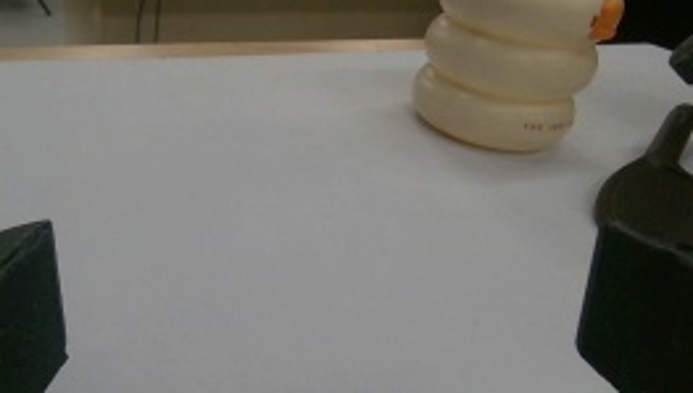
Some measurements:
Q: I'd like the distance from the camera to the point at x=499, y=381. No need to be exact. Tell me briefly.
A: That's 20 cm.
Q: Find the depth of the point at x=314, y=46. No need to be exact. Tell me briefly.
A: About 59 cm.
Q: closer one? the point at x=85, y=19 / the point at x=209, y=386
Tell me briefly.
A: The point at x=209, y=386 is closer to the camera.
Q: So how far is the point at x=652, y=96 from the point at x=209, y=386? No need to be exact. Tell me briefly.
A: I get 50 cm.
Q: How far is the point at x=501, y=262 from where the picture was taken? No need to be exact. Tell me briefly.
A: Looks like 26 cm.
